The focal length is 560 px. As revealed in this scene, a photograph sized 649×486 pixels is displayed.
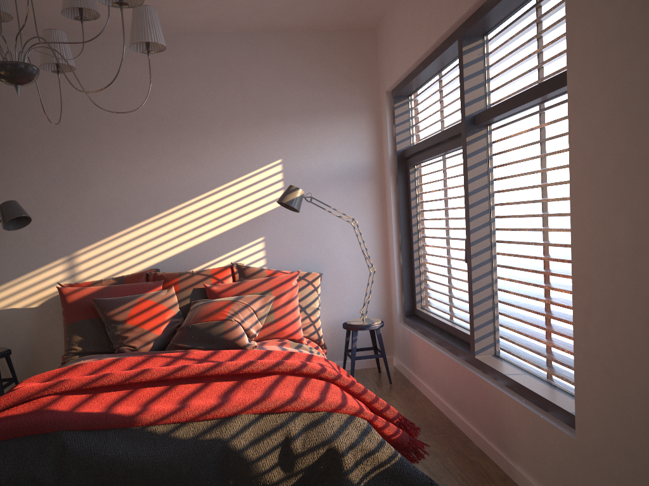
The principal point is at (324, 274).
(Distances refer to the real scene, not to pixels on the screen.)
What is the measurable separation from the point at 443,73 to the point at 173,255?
2543mm

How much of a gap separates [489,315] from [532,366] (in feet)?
1.59

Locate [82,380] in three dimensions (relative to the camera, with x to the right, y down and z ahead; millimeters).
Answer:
(-1172, 514, 2713)

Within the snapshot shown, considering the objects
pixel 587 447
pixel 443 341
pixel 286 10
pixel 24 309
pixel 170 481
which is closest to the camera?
pixel 587 447

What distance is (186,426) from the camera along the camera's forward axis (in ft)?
8.45

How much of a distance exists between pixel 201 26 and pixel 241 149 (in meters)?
0.99

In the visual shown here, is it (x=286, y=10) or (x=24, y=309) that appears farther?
(x=24, y=309)

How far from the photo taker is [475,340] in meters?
3.27

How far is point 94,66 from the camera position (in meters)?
4.47

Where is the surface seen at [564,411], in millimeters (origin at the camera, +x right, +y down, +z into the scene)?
(1004, 575, 2348)

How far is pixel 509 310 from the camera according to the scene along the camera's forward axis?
3.06 metres

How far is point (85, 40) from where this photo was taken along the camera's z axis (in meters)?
4.45

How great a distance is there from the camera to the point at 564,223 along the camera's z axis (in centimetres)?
246

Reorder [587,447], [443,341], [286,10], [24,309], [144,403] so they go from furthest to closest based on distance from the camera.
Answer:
[24,309]
[286,10]
[443,341]
[144,403]
[587,447]

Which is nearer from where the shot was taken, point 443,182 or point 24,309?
point 443,182

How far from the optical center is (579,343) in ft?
6.92

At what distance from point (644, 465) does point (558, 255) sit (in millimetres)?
1011

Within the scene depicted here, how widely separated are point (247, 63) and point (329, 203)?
4.37ft

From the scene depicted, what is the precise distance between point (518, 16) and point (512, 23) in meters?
0.07

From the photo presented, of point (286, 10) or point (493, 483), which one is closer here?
point (493, 483)

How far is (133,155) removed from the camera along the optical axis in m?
4.57

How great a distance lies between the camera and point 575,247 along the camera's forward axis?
2090mm

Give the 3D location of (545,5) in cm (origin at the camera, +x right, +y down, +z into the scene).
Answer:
(98, -119, 248)
